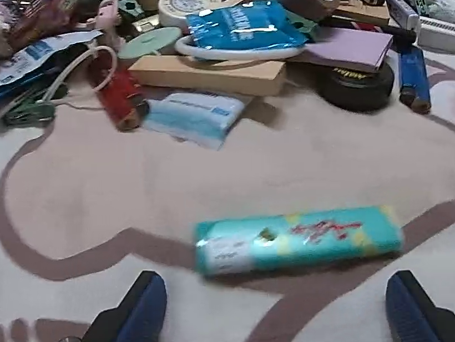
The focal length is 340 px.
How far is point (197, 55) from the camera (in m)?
0.172
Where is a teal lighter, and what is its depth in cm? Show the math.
Location: (298, 241)
Endpoints: (295, 214), (300, 268)
Apparent size = sqrt((300 - 295)**2 + (268 - 214)**2) = 54 px
Real size ~ 2.0 cm
Depth = focal length * real size / apparent size = 340 * 2.0 / 54 = 12.6 cm
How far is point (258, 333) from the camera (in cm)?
10.6
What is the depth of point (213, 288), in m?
0.116
